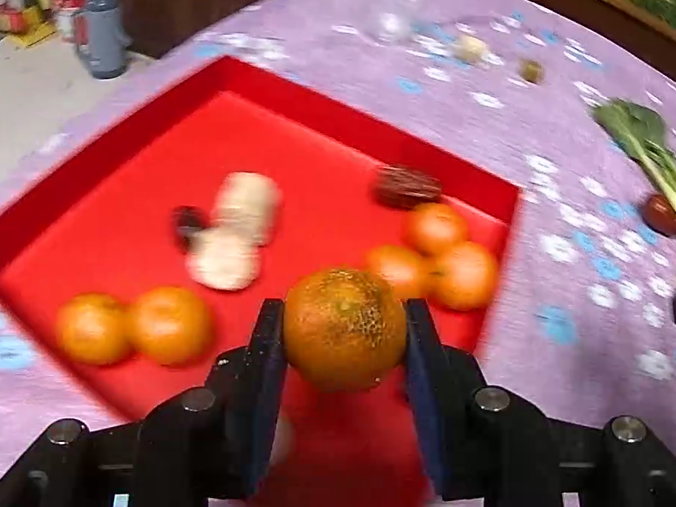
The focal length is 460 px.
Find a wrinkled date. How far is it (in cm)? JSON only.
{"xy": [402, 186], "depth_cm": 27.3}
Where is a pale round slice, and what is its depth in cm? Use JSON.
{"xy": [221, 260], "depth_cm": 21.4}
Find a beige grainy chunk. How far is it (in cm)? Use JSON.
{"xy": [245, 203], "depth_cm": 23.1}
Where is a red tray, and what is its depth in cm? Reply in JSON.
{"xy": [93, 226], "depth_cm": 22.8}
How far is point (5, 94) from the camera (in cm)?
136.8
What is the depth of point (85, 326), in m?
0.163
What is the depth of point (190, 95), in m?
0.302
